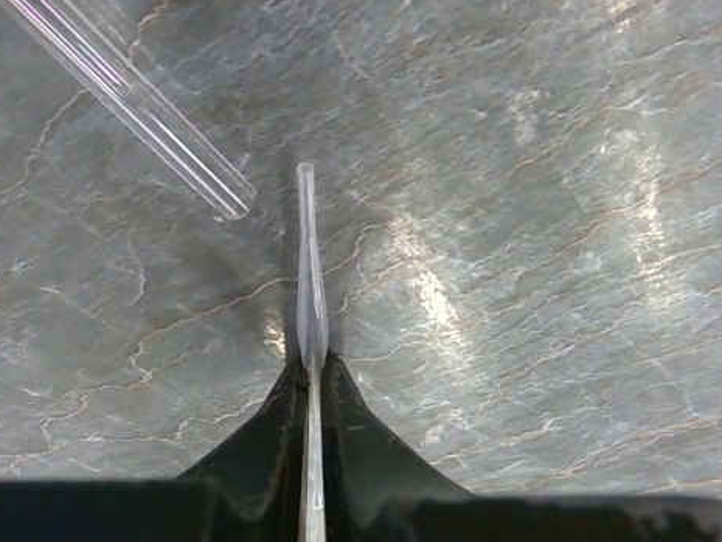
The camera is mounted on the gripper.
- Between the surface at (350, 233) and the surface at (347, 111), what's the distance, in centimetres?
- About 2.6 cm
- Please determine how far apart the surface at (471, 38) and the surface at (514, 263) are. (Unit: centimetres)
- About 4.9 cm
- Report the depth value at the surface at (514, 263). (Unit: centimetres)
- About 12.4 cm
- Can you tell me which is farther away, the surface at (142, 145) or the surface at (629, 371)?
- The surface at (629, 371)
